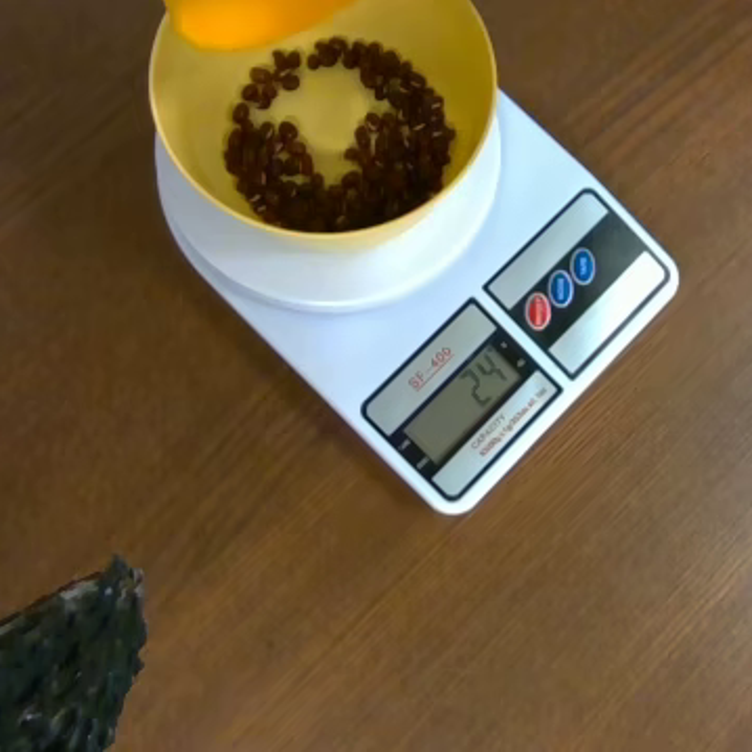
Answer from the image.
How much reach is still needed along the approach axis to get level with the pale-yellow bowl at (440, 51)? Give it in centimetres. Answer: 22.3
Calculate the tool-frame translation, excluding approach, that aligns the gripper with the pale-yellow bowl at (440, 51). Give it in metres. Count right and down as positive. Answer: [-0.011, -0.070]
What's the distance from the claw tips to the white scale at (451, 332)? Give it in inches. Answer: 7.8
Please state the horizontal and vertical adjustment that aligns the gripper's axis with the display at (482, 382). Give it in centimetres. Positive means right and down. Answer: [0.6, 5.7]
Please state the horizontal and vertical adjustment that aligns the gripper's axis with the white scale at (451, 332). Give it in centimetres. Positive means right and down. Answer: [-0.7, 3.8]
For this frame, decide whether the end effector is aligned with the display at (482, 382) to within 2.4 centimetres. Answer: No.
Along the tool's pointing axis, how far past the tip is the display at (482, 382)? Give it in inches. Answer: 7.4
